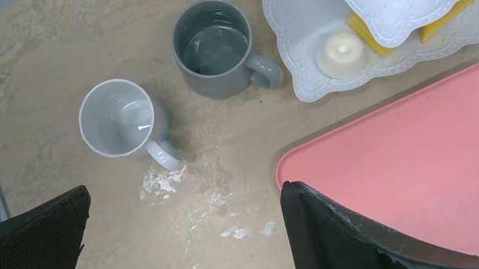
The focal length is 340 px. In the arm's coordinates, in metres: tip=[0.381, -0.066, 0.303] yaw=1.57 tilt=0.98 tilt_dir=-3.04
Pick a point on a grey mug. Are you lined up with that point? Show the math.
Grey mug: at (220, 64)
Spot straight below the gripper: (236, 184)
Gap right in the picture ≈ -0.018 m
Gap up in the picture ≈ 0.157 m
Picture right, in the arm's axes = (cos(yaw), sin(yaw)) = (cos(1.57), sin(1.57)) = (0.001, 1.000)
Picture up, in the arm's axes = (-sin(yaw), cos(yaw)) = (-1.000, 0.001)
Move = gap right · picture right + gap up · picture up = -0.018 · (0.001, 1.000) + 0.157 · (-1.000, 0.001) = (-0.157, -0.018) m
New position = tip + move = (0.381, -0.066) + (-0.157, -0.018) = (0.224, -0.084) m
Distance to move = √((-0.157)² + (-0.018)²) = 0.158 m
Lined up (within 0.02 m)? 0.158 ≥ 0.02, so no
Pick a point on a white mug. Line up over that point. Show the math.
White mug: at (124, 117)
Spot straight below the gripper: (236, 184)
Gap right in the picture ≈ -0.148 m
Gap up in the picture ≈ 0.088 m
Picture right, in the arm's axes = (cos(yaw), sin(yaw)) = (cos(1.57), sin(1.57)) = (0.001, 1.000)
Picture up, in the arm's axes = (-sin(yaw), cos(yaw)) = (-1.000, 0.001)
Move = gap right · picture right + gap up · picture up = -0.148 · (0.001, 1.000) + 0.088 · (-1.000, 0.001) = (-0.088, -0.148) m
New position = tip + move = (0.381, -0.066) + (-0.088, -0.148) = (0.293, -0.214) m
Distance to move = √((-0.088)² + (-0.148)²) = 0.172 m
Lined up before the move (within 0.02 m)? 0.172 ≥ 0.02, so no
